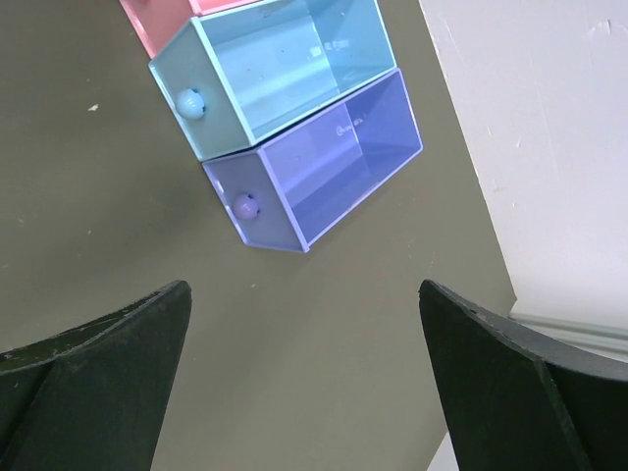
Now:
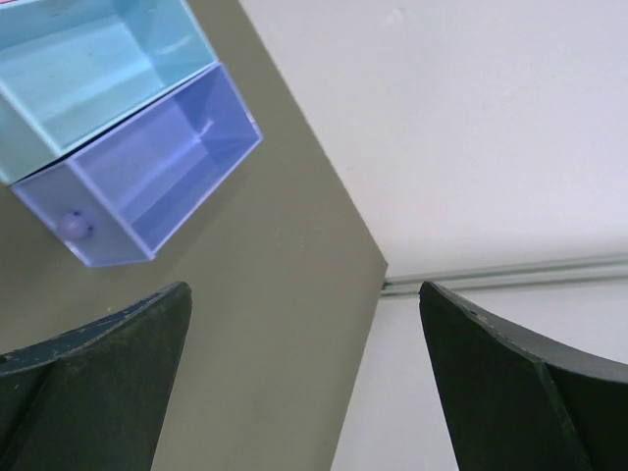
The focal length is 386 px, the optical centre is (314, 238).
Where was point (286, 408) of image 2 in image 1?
[384, 421]
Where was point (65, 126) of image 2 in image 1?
[252, 115]
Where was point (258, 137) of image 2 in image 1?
[420, 147]
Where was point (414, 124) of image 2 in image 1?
[590, 153]
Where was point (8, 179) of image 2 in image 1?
[201, 156]
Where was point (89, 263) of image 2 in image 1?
[246, 241]
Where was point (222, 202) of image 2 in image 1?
[366, 204]
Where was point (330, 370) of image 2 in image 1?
[434, 395]
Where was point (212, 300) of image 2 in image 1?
[339, 298]
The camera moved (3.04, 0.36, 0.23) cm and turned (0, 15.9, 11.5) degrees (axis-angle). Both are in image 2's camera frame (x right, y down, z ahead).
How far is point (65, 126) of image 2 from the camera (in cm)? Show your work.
Match in image 1: (252, 115)
Lens distortion: small
Corrected for the turn = (252, 115) rotated by (0, -15.9, -11.5) degrees = (108, 131)
Parallax in x = 108 - 65 = 43 px
Pixels from centre = 108 - 314 = -206 px
Depth = (focal length * move right - pixels from centre * move ahead) / parallax = (386 * 3.04 - (-206) * 0.23) / 43 = (1173.44 - (-47.38)) / 43 = 1220.82 / 43 = 28.4 cm
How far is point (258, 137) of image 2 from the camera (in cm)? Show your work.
Match in image 1: (420, 147)
Lens distortion: small
Corrected for the turn = (420, 147) rotated by (0, -15.9, -11.5) degrees = (292, 142)
Parallax in x = 292 - 258 = 34 px
Pixels from centre = 292 - 314 = -22 px
Depth = (focal length * move right - pixels from centre * move ahead) / parallax = (386 * 3.04 - (-22) * 0.23) / 34 = (1173.44 - (-5.06)) / 34 = 1178.5 / 34 = 34.7 cm
